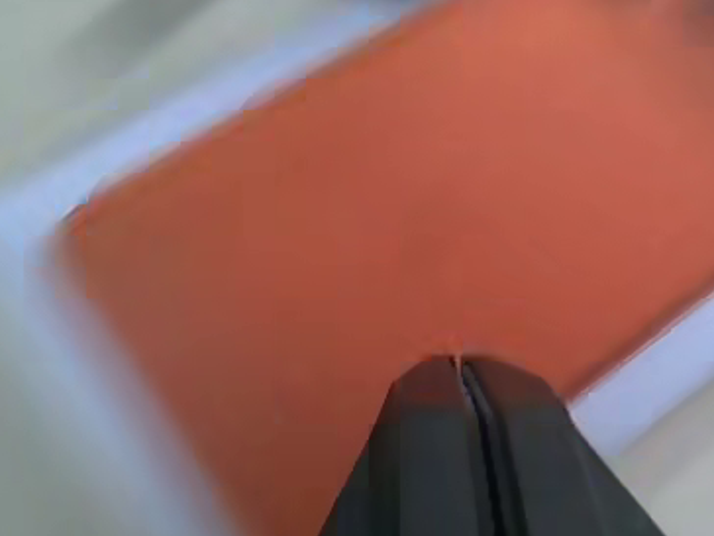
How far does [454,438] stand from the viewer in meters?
0.07

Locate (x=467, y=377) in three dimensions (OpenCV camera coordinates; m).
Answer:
(0.012, 0.012, 0.084)

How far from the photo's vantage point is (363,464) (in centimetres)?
7.3

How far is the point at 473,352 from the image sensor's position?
10.5cm

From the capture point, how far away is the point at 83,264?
0.12 metres

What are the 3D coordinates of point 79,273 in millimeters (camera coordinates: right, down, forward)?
(-43, 1, 121)

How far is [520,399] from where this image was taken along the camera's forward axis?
0.08 m

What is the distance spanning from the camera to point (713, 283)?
13.0 centimetres

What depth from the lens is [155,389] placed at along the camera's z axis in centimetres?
10.8

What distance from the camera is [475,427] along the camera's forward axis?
76mm

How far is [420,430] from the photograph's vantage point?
2.83 inches
